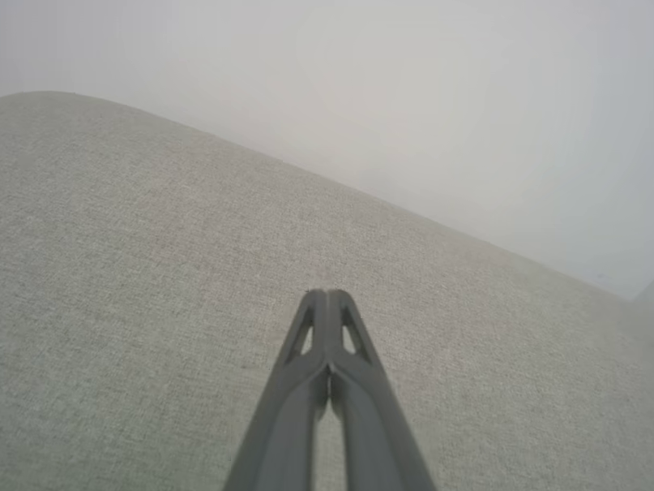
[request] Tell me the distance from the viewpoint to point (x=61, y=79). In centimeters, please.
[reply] 60.1 cm from the camera.
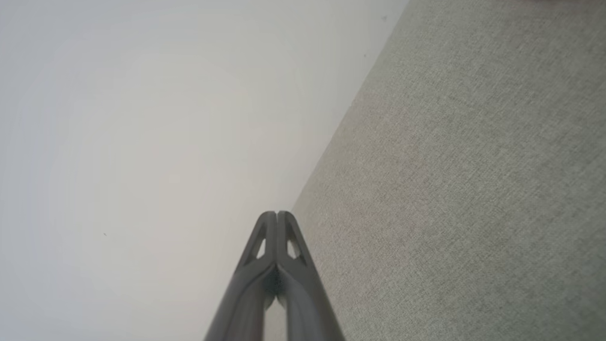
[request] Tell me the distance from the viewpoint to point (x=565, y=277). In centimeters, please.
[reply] 13.2 cm from the camera.
